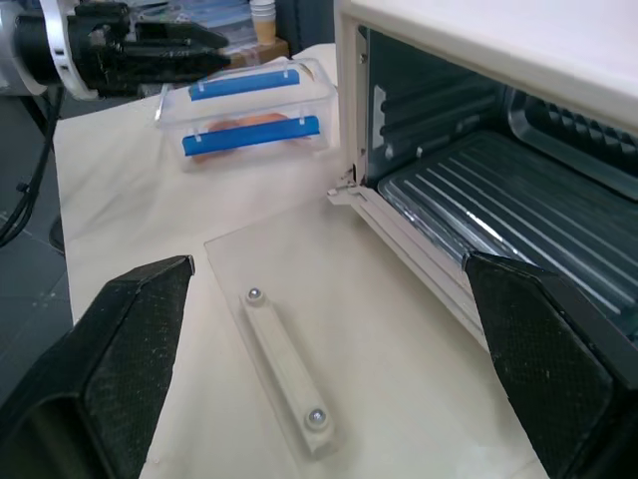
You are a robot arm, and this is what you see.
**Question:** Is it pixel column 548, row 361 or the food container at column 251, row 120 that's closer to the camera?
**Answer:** pixel column 548, row 361

